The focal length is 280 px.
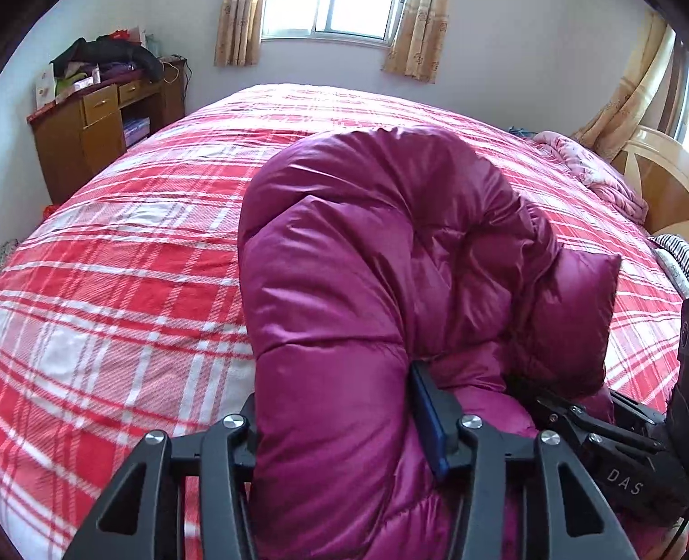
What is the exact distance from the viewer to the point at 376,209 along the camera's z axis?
121 millimetres

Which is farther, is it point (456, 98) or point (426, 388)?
point (456, 98)

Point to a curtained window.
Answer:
[329, 10]

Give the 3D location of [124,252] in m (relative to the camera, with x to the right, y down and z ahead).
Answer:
(-0.199, -0.028, 0.195)

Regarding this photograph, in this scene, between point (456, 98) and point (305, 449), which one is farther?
point (456, 98)

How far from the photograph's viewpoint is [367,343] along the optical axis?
3.62 inches

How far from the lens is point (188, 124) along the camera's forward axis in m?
0.501

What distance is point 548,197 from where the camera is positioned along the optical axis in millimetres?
494

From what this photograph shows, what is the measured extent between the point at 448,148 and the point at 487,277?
0.237 ft

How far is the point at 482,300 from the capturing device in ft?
0.428

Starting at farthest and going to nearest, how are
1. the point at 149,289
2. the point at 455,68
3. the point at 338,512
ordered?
the point at 455,68 → the point at 149,289 → the point at 338,512

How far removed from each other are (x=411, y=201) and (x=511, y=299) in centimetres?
7.6

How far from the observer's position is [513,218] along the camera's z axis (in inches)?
5.22

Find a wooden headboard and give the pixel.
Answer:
[664, 182]

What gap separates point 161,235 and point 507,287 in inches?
10.79

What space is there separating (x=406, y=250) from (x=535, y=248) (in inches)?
3.18

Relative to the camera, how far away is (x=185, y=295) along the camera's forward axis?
0.174 m

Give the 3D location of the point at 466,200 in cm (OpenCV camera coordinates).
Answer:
(6.2, -4.2, 13.1)

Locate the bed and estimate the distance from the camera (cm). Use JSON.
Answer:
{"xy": [120, 264], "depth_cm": 18.5}

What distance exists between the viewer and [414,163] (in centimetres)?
13.1

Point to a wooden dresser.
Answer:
(98,123)
